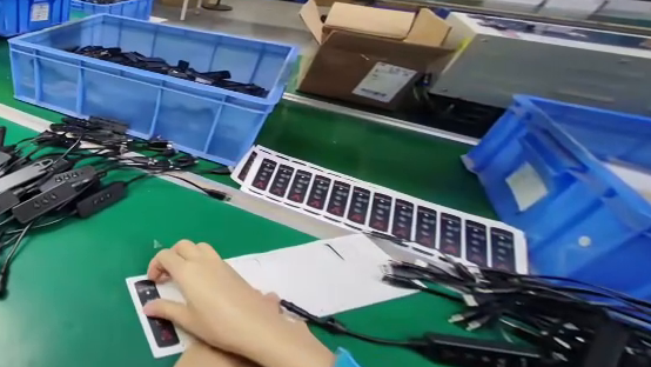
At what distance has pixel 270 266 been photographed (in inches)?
19.37

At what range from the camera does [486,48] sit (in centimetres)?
90.4

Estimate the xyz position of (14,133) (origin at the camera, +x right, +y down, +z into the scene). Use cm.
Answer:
(-45.1, -6.7, 48.0)

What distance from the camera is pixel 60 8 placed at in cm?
91.2

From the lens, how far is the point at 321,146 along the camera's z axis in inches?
40.82

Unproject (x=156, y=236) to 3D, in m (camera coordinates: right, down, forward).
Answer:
(-0.180, 0.096, 0.462)

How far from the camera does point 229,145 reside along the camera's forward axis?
607 millimetres

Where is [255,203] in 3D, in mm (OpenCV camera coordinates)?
(-82, 43, 569)

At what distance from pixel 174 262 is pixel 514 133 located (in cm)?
62.1

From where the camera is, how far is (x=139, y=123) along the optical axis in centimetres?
58.5

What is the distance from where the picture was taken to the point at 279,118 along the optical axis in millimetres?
972

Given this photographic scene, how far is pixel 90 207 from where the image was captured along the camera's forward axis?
0.432 m

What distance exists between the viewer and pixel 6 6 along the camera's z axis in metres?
0.685

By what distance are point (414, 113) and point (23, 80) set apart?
877 millimetres
